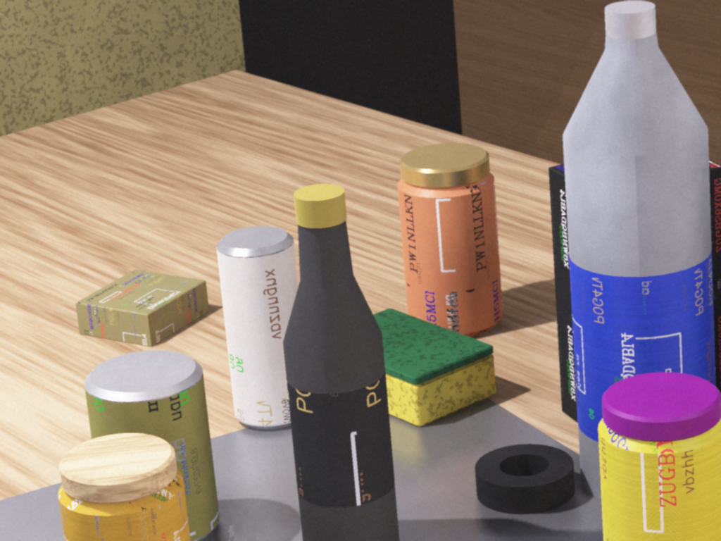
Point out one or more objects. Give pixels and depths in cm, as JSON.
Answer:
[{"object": "bottle", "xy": [636, 225], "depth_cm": 139.8}]

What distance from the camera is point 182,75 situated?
8.050 feet

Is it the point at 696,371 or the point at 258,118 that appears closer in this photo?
the point at 696,371

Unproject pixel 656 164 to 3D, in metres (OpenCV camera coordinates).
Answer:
(0.176, -0.063, 1.385)

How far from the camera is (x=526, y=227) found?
1.96 m

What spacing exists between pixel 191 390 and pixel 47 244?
0.61 meters

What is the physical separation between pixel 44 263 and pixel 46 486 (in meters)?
0.44

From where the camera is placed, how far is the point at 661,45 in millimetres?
5503

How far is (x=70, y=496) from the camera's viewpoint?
1.35m

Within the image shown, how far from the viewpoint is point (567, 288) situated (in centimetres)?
155.8

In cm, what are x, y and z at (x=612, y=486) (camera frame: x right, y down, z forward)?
(14.6, 12.5, 135.0)

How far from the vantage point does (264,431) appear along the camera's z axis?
1.62 metres

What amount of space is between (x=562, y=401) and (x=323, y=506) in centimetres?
25.6

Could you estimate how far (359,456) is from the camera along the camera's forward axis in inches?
55.08

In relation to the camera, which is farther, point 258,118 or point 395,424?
point 258,118

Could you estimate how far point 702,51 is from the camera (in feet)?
17.82

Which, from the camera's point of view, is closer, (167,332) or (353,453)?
(353,453)

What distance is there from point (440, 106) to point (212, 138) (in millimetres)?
1891
